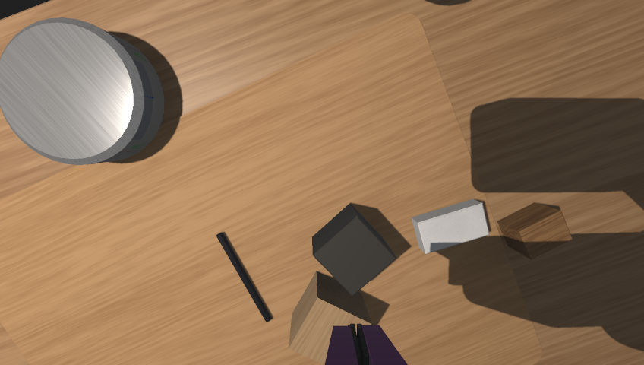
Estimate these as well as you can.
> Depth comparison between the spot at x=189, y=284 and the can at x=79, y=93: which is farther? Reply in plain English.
My answer is the spot at x=189, y=284.
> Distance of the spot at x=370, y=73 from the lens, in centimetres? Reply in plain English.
Around 22.2 cm.
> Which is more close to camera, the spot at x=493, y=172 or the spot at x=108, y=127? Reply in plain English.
The spot at x=108, y=127 is closer.
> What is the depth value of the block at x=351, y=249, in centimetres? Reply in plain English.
About 20.1 cm from the camera.
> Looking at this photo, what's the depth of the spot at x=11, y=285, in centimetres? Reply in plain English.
Somewhere near 23.5 cm.
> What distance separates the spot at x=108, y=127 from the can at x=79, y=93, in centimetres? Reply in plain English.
The distance is about 2.4 cm.
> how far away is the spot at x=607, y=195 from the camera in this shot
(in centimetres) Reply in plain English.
About 24.4 cm from the camera.
